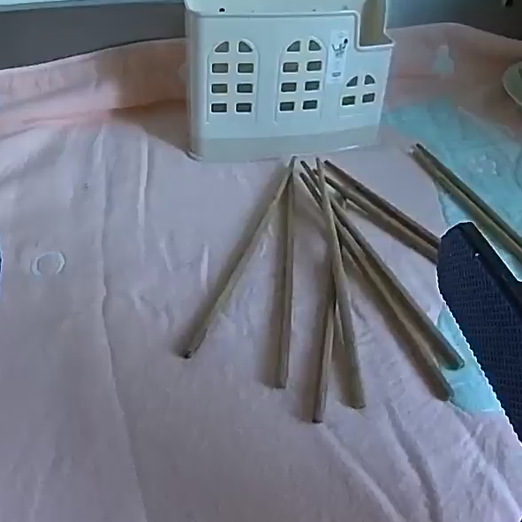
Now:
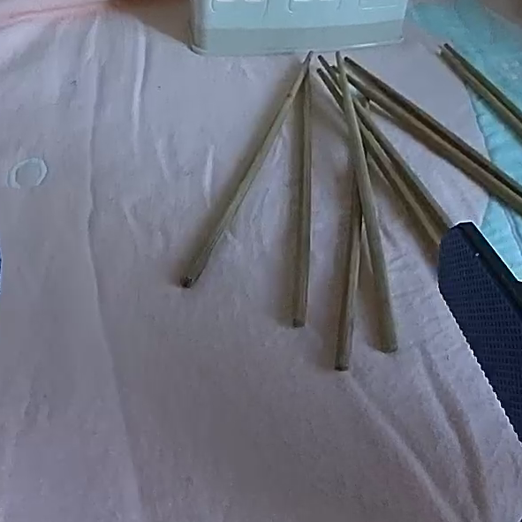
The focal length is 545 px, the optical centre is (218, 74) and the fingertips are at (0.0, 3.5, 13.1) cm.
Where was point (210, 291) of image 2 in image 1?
[206, 362]
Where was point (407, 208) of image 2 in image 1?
[376, 291]
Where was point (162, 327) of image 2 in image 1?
[167, 392]
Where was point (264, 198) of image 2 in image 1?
[252, 286]
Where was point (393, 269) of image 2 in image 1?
[362, 342]
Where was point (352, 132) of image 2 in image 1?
[329, 228]
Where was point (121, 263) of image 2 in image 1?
[131, 340]
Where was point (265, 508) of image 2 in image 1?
out of view
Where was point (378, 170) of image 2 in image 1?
[351, 260]
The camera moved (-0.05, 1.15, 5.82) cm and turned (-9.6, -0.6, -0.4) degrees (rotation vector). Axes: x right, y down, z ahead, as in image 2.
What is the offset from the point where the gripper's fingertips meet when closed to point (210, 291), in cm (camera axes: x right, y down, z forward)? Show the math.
Same point in image 1: (206, 362)
Lens distortion: too large to triangulate
Depth: about 25.9 cm
Right of the camera: about -0.4 cm
Down from the camera: about 10.9 cm
From the fingertips = (right, down, depth) - fingertips = (-0.4, 10.9, 25.9) - (0.0, 3.5, 13.1) = (-0.4, 7.4, 12.8) cm
Between the fingers? no
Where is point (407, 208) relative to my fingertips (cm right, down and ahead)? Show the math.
Same point in image 1: (376, 291)
Lens distortion: too large to triangulate
Depth: about 30.4 cm
Right of the camera: about 11.2 cm
Down from the camera: about 7.9 cm
From the fingertips = (right, down, depth) - fingertips = (11.2, 7.9, 30.4) - (0.0, 3.5, 13.1) = (11.2, 4.4, 17.3) cm
Between the fingers? no
